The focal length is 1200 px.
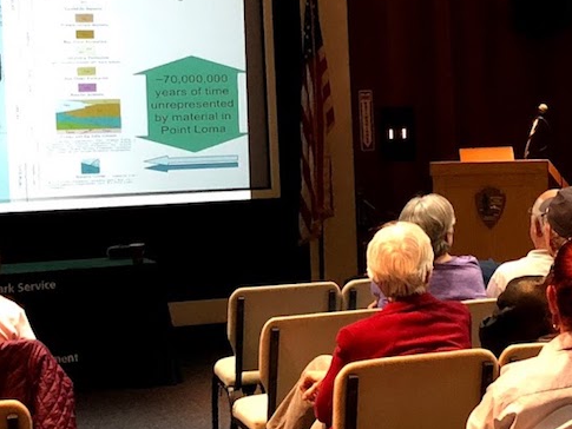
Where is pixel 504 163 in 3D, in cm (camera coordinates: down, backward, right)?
(-30, -700, 129)

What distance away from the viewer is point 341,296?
15.8 feet

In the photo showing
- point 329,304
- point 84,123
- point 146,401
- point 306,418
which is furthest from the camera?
point 84,123

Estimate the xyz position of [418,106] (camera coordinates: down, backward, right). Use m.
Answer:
(-0.78, -8.62, 0.96)

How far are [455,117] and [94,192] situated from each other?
265cm

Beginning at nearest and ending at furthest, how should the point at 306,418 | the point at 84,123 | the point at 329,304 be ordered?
the point at 306,418
the point at 329,304
the point at 84,123

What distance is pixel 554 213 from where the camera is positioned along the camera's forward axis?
3.79 meters

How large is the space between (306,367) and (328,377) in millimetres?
668

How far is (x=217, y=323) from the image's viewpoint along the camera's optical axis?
27.5 feet

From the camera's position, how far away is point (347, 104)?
8.45m

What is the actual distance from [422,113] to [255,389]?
4.29 m

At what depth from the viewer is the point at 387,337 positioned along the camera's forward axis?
3.27 metres

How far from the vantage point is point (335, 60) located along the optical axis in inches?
331

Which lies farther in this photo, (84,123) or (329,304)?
(84,123)

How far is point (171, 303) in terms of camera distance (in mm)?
8247

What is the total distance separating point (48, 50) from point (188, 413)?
2733 millimetres

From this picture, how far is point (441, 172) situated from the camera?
711 cm

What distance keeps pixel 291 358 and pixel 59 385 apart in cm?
73

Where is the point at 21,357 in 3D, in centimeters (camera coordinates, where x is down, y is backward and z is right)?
(42, -366, -78)

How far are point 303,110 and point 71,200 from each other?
162 cm

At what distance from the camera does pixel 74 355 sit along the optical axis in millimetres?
6722

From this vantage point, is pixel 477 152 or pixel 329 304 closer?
pixel 329 304

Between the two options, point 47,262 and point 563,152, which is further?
point 563,152
